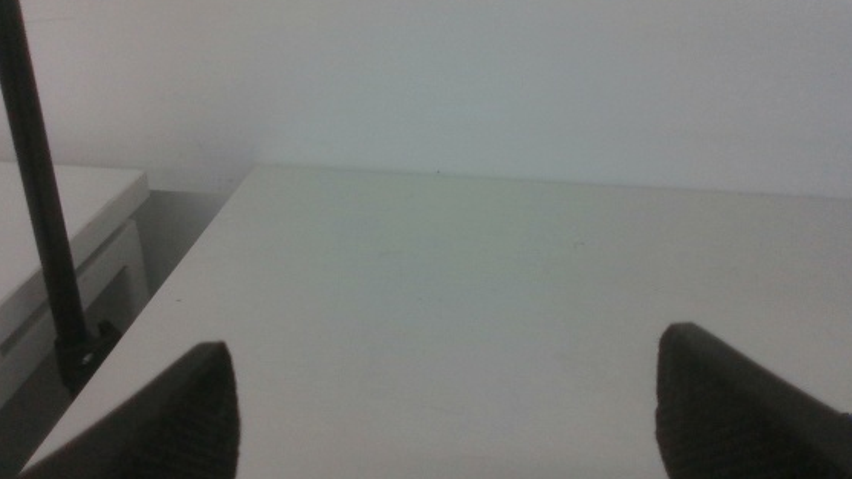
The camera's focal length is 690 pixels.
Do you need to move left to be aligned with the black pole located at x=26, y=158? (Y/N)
Y
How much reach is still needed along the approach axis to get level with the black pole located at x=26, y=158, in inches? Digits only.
12.4
